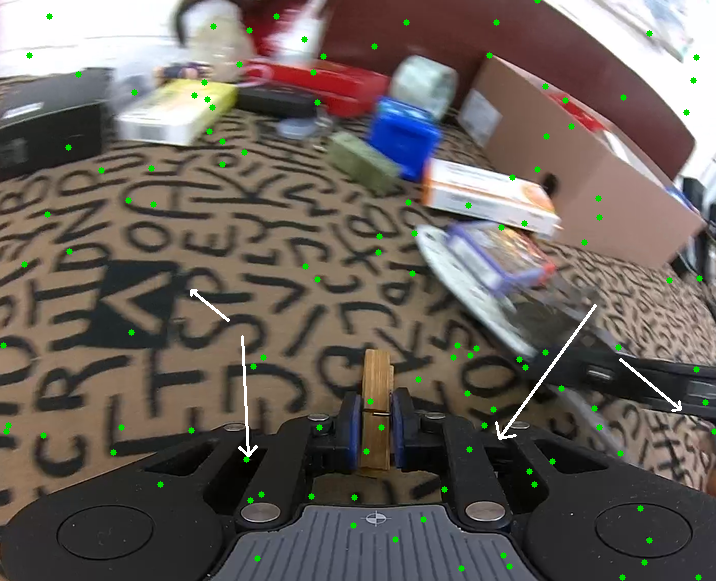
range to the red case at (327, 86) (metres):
0.344
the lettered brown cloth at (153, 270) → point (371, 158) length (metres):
0.187
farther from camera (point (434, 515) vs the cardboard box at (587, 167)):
cardboard box at (587, 167)
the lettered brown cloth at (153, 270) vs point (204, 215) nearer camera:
lettered brown cloth at (153, 270)
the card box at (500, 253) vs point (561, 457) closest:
point (561, 457)
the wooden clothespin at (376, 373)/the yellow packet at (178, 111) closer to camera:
wooden clothespin
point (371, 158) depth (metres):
0.291
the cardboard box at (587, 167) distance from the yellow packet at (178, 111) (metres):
0.360
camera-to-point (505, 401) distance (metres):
0.195
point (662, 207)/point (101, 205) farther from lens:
point (662, 207)
